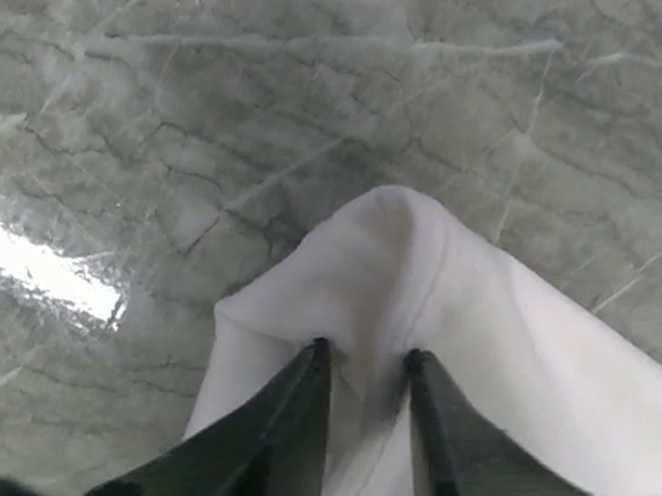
* **approach-axis distance from the fingertips to the white cloth at (x=389, y=279):** 1.5 centimetres
* **the white cloth at (x=389, y=279) horizontal offset from tool tip:** Right: 0.4 centimetres
